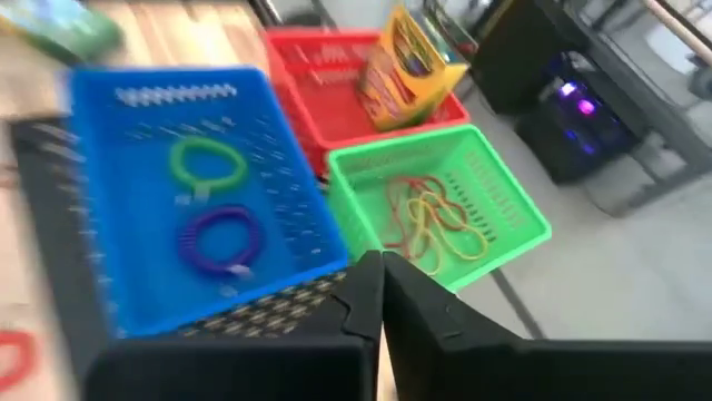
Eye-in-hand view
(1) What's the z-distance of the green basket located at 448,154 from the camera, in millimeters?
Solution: about 325 millimeters
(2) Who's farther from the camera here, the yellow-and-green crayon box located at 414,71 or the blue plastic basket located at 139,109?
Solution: the yellow-and-green crayon box
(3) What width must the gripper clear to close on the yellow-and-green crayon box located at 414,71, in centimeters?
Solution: about 9.6 centimeters
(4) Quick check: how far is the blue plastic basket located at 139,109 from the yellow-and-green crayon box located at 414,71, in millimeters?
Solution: about 200 millimeters
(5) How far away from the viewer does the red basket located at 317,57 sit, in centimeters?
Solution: about 31.1 centimeters
